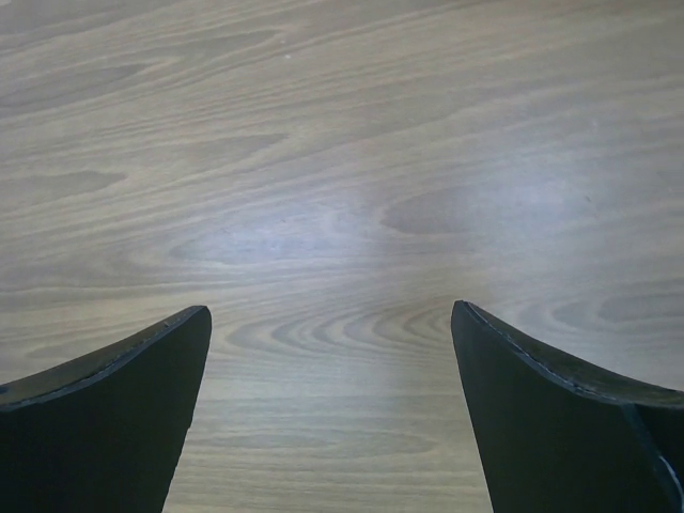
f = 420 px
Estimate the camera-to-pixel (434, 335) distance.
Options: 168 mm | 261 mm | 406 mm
261 mm
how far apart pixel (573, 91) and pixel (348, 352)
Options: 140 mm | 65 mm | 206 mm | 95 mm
206 mm
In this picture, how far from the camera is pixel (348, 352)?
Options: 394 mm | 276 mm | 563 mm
276 mm
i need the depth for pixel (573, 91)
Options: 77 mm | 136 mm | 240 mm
240 mm
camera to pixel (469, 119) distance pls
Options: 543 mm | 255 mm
255 mm
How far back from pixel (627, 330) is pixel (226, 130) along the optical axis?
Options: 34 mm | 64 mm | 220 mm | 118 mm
64 mm
